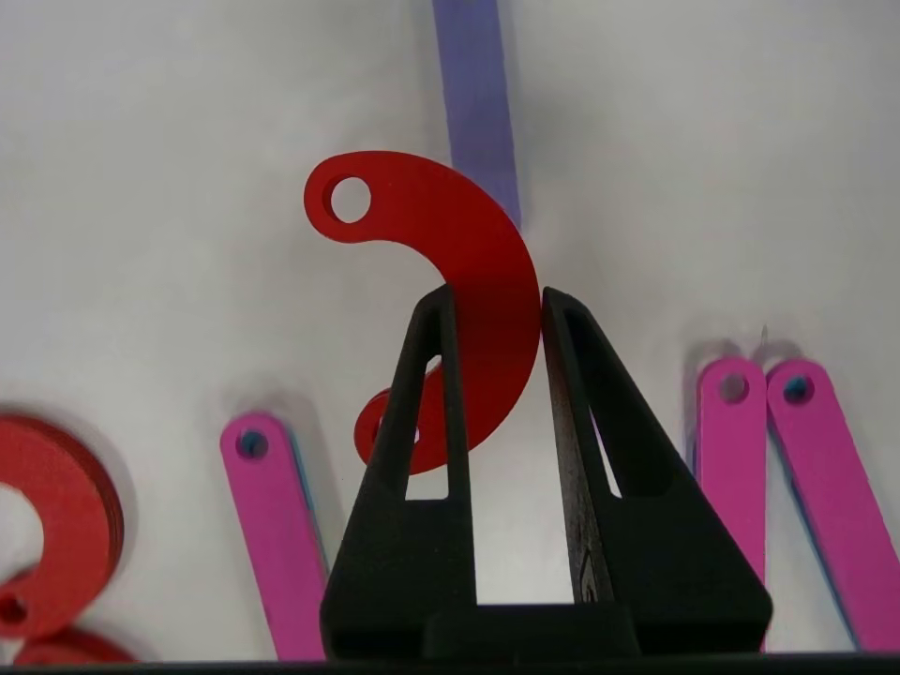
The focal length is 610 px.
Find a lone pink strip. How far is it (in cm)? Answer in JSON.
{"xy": [276, 534], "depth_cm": 18.1}
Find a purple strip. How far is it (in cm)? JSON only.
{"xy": [477, 104], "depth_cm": 17.3}
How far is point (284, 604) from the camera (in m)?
0.185
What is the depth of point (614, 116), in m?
0.180
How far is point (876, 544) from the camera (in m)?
0.183
